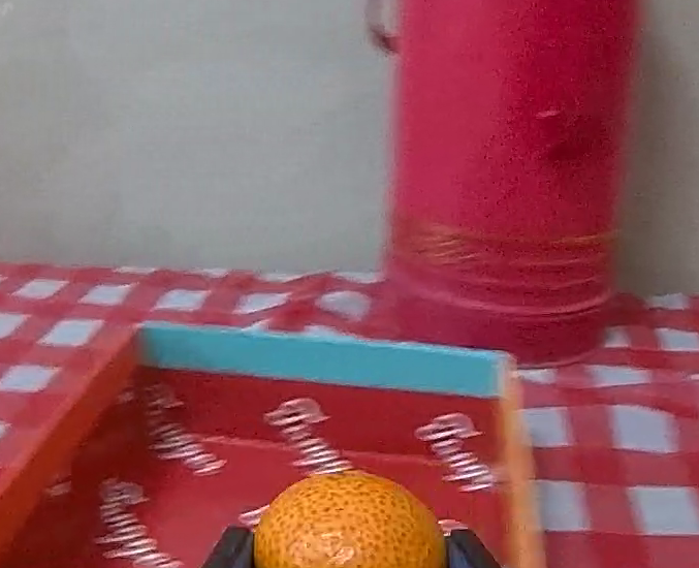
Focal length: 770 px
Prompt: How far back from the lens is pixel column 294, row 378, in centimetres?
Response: roughly 34 cm

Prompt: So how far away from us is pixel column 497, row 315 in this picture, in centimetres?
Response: roughly 42 cm

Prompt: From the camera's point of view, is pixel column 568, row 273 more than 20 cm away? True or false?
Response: true

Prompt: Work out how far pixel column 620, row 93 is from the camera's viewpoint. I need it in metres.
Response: roughly 0.39 m

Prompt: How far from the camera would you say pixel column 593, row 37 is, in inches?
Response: roughly 14 in

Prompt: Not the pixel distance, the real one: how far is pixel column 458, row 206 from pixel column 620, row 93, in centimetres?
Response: roughly 11 cm

